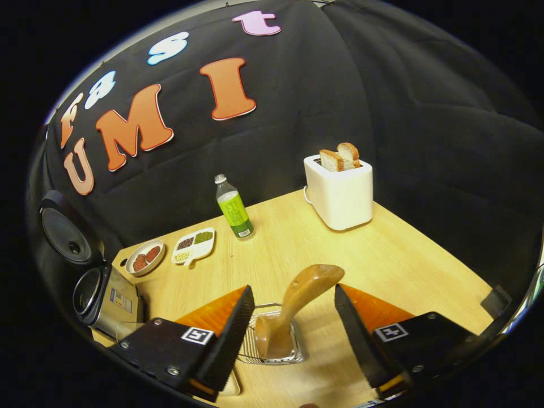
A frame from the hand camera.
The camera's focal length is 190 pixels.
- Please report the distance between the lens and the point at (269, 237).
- 0.492 meters
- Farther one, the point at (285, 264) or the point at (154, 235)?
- the point at (154, 235)
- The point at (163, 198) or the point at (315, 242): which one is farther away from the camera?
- the point at (163, 198)
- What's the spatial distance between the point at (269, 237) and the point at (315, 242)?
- 0.137 meters
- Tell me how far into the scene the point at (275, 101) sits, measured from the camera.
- 0.580 meters
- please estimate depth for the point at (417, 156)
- 0.478 meters
